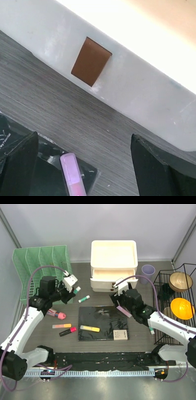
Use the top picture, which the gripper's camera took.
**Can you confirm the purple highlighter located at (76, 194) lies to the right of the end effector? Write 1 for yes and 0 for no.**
0

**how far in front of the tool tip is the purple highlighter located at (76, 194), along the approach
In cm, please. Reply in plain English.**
For the fingertips to be even with the purple highlighter located at (76, 194), the arm must advance 0.8 cm.

